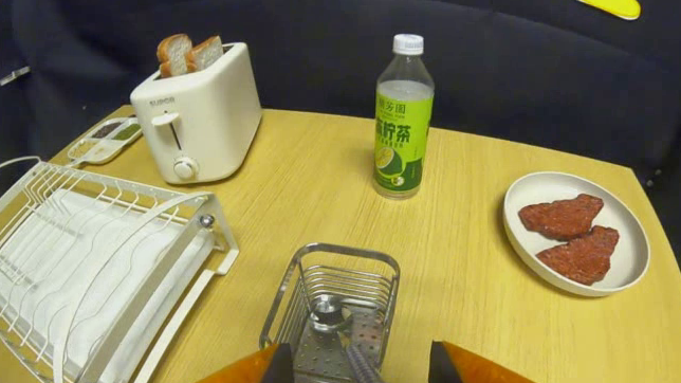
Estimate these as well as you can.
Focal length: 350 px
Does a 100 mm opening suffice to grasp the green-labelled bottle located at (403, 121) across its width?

Yes

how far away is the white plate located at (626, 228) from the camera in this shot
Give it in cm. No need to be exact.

34 cm

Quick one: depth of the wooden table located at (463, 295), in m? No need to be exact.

0.30 m

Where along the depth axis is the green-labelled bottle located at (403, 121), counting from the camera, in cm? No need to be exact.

33 cm

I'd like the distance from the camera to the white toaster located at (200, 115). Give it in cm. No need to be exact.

35 cm

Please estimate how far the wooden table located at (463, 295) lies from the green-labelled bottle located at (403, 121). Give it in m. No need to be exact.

0.20 m

